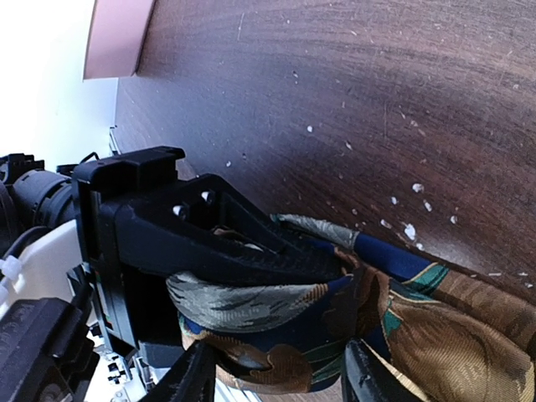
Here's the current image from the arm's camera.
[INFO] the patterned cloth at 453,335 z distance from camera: 2.7 inches
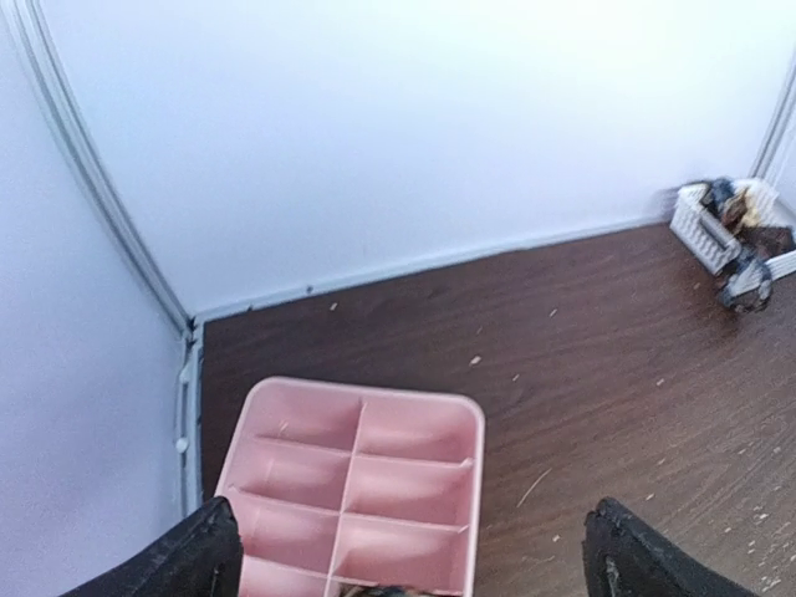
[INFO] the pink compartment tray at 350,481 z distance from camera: 14.1 inches
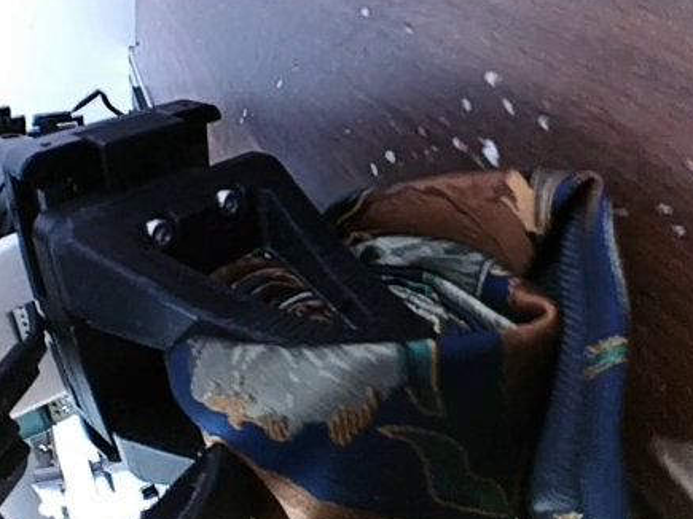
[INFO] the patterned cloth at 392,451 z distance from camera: 2.8 inches
